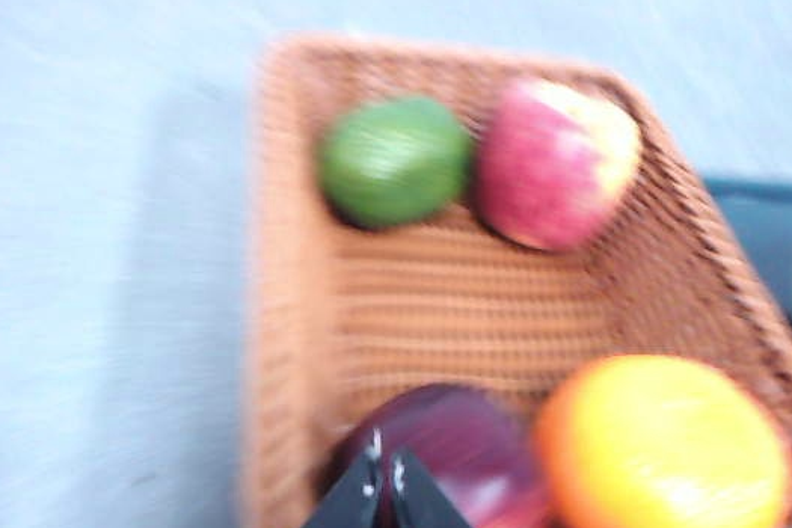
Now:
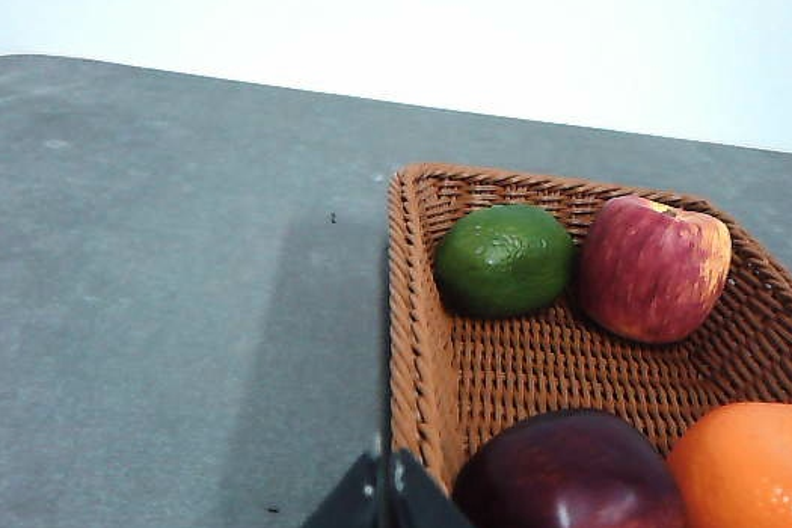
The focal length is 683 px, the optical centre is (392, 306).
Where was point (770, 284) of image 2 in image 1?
[673, 188]
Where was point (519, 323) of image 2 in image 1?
[411, 230]
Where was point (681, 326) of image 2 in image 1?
[578, 235]
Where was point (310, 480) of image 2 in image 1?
[183, 441]
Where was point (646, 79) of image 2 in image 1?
out of view
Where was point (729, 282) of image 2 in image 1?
[635, 180]
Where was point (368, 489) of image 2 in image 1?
on the gripper
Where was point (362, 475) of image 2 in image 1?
on the gripper
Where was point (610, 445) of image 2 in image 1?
[475, 442]
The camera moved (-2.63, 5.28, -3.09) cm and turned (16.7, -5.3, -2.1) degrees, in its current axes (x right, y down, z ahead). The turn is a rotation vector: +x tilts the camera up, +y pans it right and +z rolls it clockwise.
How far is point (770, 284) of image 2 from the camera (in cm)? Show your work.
Same point in image 1: (673, 188)
Lens distortion: small
Without the rotation = (673, 188) rotated by (-16.7, 5.3, 2.1) degrees = (749, 400)
Parallax in y = 400 - 284 = 116 px
Pixels from centre = 400 - 306 = 94 px
Depth = (focal length * move down - pixels from centre * move ahead) / parallax = (683 * 5.28 - 94 * (-3.09)) / 116 = (3606.24 - (-290.46)) / 116 = 3896.7 / 116 = 33.6 cm
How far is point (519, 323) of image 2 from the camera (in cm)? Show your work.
Same point in image 1: (411, 230)
Lens distortion: small
Without the rotation = (411, 230) rotated by (-16.7, 5.3, 2.1) degrees = (475, 433)
Parallax in y = 433 - 323 = 110 px
Pixels from centre = 433 - 306 = 127 px
Depth = (focal length * move down - pixels from centre * move ahead) / parallax = (683 * 5.28 - 127 * (-3.09)) / 110 = (3606.24 - (-392.43)) / 110 = 3998.67 / 110 = 36.4 cm
